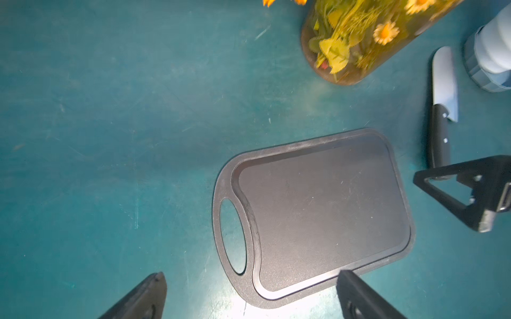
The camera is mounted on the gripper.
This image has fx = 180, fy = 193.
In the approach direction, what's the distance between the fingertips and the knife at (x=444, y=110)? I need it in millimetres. 263 millimetres.
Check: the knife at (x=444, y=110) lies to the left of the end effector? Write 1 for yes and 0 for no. 0
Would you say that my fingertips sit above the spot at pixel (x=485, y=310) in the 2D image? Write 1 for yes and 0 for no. 1.
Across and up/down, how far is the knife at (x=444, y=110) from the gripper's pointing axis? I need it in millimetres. 340 millimetres to the right and 29 millimetres up.
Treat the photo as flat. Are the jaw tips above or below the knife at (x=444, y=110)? Below.
